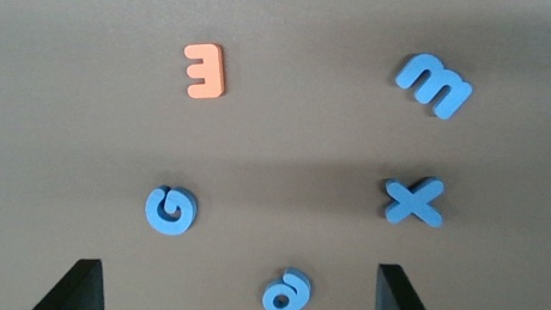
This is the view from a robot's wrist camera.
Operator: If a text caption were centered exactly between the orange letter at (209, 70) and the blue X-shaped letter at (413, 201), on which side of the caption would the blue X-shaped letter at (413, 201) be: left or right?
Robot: right
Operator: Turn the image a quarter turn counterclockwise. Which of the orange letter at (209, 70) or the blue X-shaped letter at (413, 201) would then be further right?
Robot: the blue X-shaped letter
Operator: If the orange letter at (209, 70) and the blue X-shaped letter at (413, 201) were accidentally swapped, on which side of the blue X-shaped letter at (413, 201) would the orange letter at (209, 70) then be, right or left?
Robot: right
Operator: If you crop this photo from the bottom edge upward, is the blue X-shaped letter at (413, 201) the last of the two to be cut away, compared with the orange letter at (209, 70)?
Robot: no
